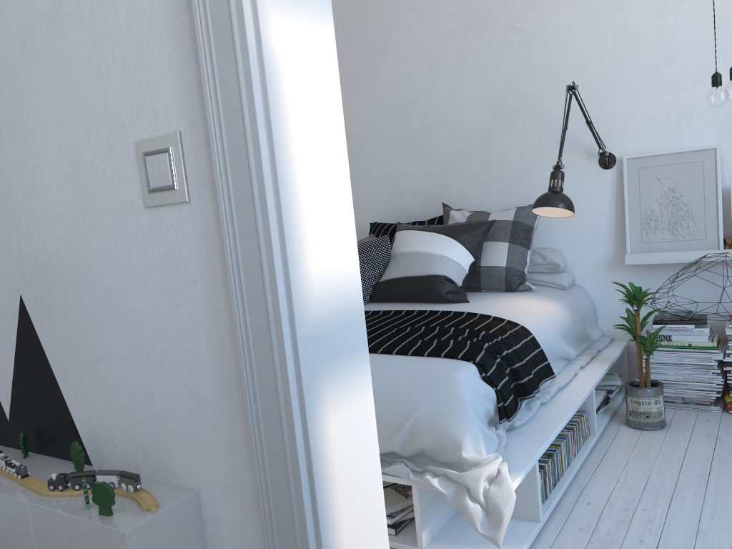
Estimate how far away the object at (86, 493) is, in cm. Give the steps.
Endpoints: (83, 477), (89, 508)
Real span ≈ 6.4 cm
Apparent span = sqrt((89 - 83)^2 + (508 - 477)^2) = 32 px
Focal length ≈ 630 px
Distance = focal length * real span / apparent span = 630 * 6.4 / 32 = 126.0 cm
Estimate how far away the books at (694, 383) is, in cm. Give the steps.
Endpoints: (655, 379), (724, 381)
Real span ≈ 34.9 cm
Apparent span = sqrt((724 - 655)^2 + (381 - 379)^2) = 69 px
Distance = focal length * real span / apparent span = 630 * 34.9 / 69 = 318.7 cm
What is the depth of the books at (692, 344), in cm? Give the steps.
Endpoints: (662, 347), (718, 339)
Real span ≈ 28.8 cm
Apparent span = sqrt((718 - 662)^2 + (347 - 339)^2) = 57 px
Distance = focal length * real span / apparent span = 630 * 28.8 / 57 = 318.3 cm
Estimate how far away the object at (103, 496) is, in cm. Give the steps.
Endpoints: (104, 481), (104, 515)
Real span ≈ 6.6 cm
Apparent span = 515 - 481 = 34 px
Distance = focal length * real span / apparent span = 630 * 6.6 / 34 = 122.3 cm
